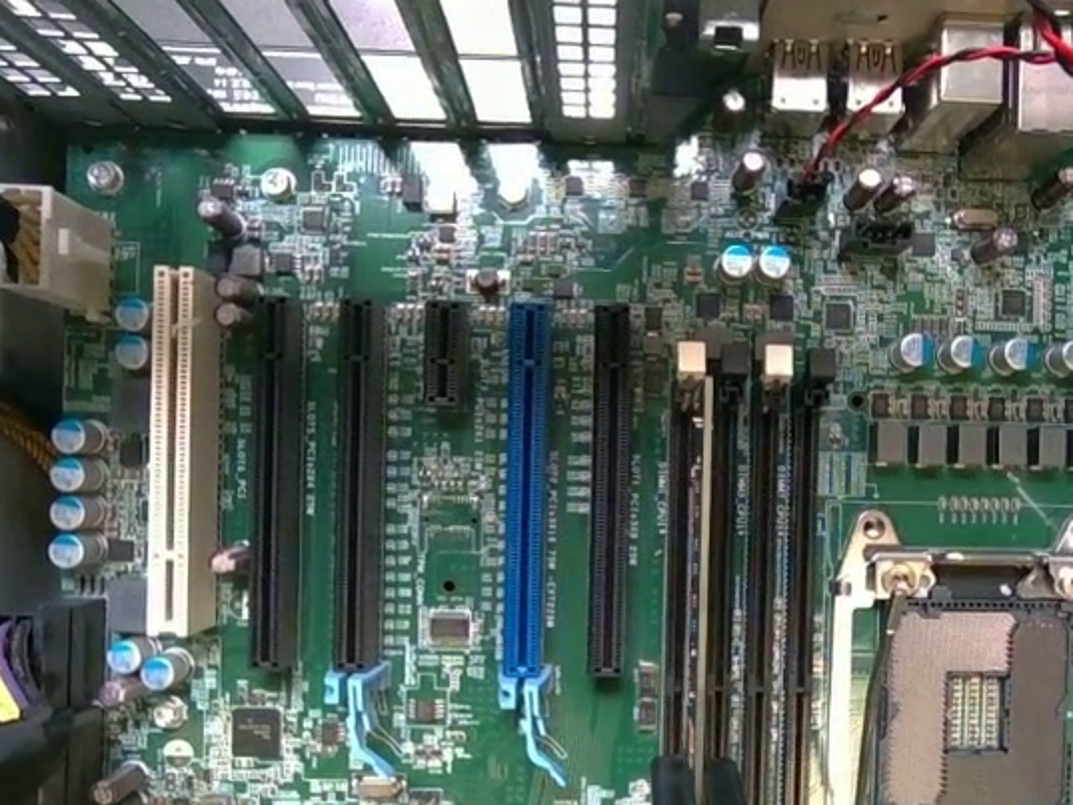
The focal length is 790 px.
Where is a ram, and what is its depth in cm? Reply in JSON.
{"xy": [702, 576], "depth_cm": 19.7}
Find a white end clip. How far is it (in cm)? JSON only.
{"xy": [694, 358], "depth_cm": 18.1}
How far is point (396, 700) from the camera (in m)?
0.198
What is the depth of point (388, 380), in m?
0.197
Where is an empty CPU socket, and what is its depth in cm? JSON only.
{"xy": [980, 704], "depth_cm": 20.3}
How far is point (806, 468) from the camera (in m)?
0.198
